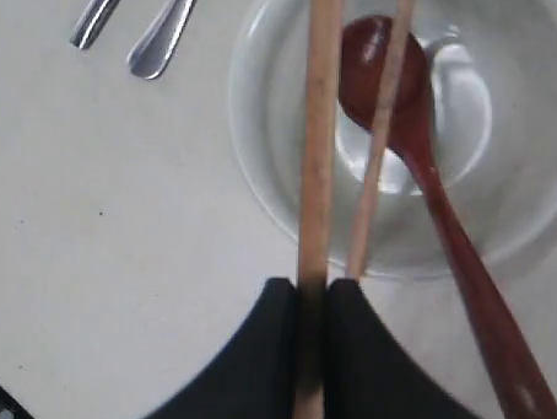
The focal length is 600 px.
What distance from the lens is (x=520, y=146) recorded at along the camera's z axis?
0.763 ft

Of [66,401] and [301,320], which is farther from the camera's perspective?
[66,401]

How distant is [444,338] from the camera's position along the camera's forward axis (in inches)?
10.15

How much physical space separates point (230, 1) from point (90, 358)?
0.616 feet

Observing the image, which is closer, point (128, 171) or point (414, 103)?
point (414, 103)

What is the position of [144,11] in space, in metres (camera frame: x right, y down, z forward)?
(-0.068, -0.099, 0.302)

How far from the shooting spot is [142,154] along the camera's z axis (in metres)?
0.30

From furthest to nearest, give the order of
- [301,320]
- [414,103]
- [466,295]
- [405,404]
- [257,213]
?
[257,213] → [414,103] → [466,295] → [301,320] → [405,404]

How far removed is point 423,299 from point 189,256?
0.11 m

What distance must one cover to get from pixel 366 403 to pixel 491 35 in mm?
204

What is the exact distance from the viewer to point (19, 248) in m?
0.32

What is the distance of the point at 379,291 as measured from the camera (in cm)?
26.6

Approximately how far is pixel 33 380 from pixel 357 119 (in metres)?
0.21

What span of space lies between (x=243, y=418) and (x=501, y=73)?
8.36 inches

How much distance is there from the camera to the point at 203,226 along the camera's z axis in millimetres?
291

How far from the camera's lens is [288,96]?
10.02 inches

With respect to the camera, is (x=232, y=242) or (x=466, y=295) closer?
(x=466, y=295)

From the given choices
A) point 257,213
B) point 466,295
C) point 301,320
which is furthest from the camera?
point 257,213

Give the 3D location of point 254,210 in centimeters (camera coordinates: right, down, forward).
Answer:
(-1.1, 0.1, 28.3)

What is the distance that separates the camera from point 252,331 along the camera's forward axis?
9.4 cm

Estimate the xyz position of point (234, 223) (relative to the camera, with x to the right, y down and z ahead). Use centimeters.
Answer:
(-2.0, 0.6, 28.6)

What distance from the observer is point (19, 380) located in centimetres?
32.0

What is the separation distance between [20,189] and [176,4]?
0.415 ft
